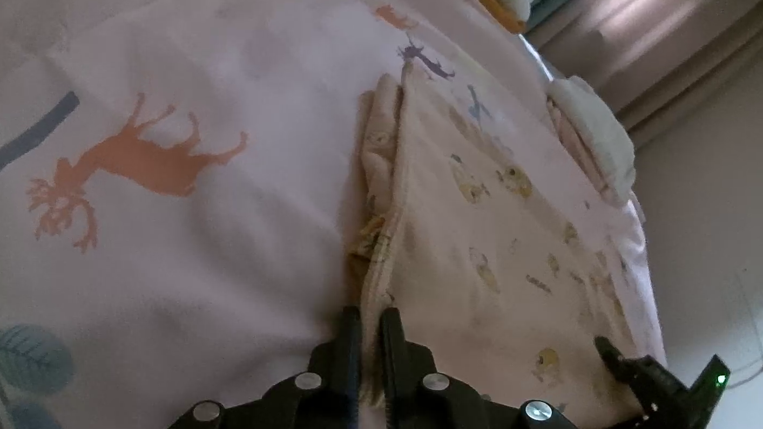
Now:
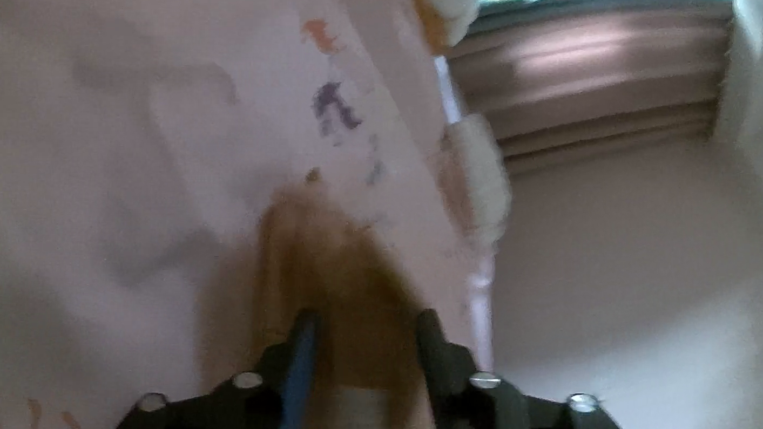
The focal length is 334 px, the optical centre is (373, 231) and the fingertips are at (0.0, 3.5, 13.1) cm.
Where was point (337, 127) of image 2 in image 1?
[430, 76]
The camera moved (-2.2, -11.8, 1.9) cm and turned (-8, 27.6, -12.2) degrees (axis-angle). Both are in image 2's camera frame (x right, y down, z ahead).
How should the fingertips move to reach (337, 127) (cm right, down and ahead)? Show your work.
Match in image 1: (430, 76)
Lens distortion: too large to triangulate
Depth ≈ 23.7 cm
Right of the camera ≈ -2.7 cm
Down from the camera ≈ -7.7 cm
From the fingertips = (right, down, depth) - fingertips = (-2.7, -7.7, 23.7) - (0.0, 3.5, 13.1) = (-2.7, -11.2, 10.6) cm
Between the fingers? no
